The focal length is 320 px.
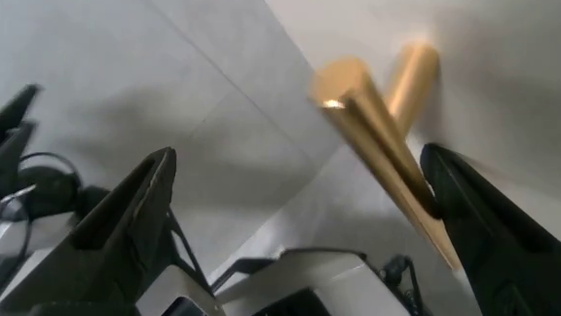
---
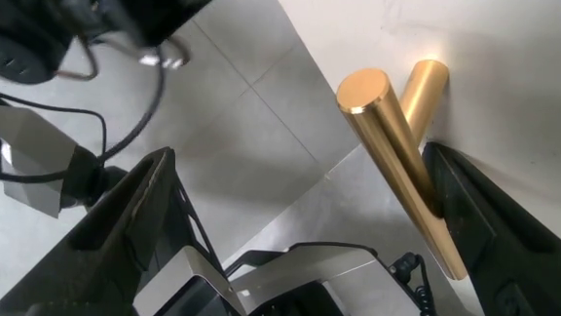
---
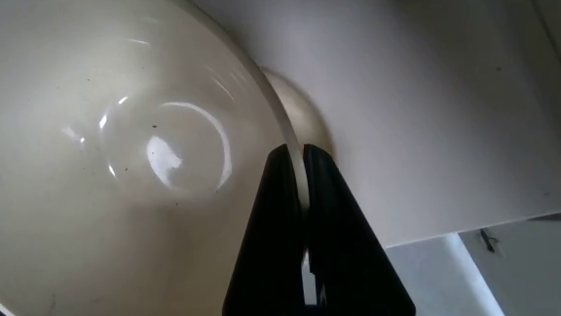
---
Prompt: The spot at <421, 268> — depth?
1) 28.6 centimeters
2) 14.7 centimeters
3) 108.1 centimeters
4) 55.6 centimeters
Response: 4

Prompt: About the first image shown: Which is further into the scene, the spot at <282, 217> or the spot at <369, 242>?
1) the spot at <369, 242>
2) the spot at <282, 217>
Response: 2

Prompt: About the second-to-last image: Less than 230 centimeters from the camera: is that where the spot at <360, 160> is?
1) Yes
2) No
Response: 1

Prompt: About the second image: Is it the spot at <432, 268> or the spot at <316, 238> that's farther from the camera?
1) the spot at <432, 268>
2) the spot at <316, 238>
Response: 2

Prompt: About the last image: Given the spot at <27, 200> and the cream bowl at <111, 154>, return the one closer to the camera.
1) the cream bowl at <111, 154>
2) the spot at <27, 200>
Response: 2

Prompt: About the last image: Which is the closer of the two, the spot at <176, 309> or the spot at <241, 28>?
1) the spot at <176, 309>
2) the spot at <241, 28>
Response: 1

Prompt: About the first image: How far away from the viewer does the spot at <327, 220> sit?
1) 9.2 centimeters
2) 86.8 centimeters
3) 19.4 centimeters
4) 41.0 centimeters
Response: 2

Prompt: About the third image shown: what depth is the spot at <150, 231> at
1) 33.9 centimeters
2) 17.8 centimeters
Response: 2

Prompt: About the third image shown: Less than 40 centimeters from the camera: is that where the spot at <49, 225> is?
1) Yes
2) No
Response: 1

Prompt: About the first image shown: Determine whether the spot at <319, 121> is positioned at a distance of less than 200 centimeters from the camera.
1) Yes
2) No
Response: 1

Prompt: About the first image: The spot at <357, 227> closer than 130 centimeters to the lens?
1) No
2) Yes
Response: 2

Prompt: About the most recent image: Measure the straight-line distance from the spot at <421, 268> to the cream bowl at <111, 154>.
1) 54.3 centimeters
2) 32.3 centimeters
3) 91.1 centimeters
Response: 1

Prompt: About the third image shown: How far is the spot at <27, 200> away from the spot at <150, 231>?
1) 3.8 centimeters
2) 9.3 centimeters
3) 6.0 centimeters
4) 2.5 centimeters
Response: 3

